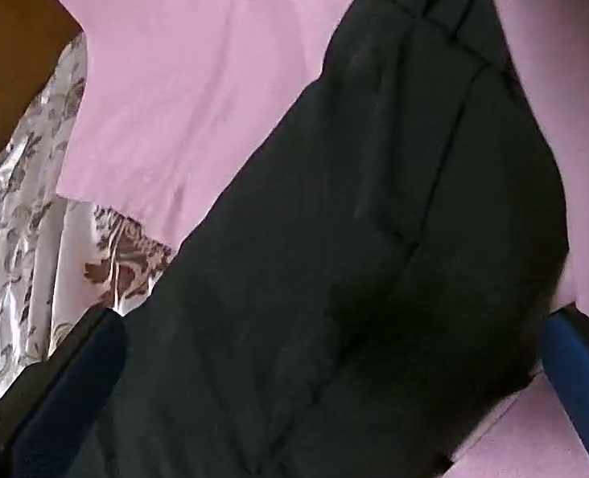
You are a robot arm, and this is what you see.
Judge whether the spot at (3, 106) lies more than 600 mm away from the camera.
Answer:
yes
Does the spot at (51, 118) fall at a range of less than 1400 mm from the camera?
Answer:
yes
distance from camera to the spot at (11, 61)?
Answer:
1239 mm
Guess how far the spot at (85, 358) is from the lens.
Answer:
100 mm
